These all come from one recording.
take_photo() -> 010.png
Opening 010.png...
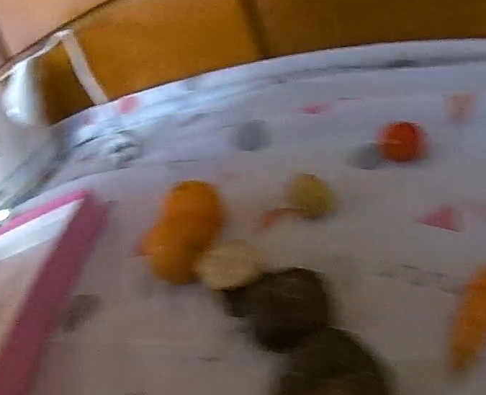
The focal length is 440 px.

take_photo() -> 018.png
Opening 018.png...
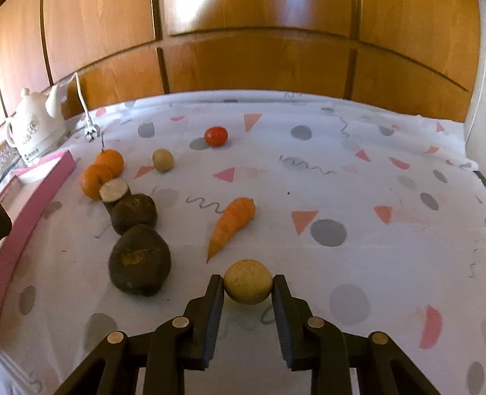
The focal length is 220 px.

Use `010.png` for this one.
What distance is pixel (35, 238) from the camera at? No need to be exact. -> 37 cm from the camera.
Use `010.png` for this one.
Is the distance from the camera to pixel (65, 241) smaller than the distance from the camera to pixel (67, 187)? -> yes
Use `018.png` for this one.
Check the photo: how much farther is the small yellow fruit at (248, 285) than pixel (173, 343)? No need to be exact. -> By about 4 cm.
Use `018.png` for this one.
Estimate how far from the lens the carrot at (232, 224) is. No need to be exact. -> Close to 16 cm.
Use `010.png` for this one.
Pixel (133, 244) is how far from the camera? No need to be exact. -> Approximately 30 cm.
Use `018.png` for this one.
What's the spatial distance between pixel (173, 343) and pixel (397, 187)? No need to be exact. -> 26 cm or so.
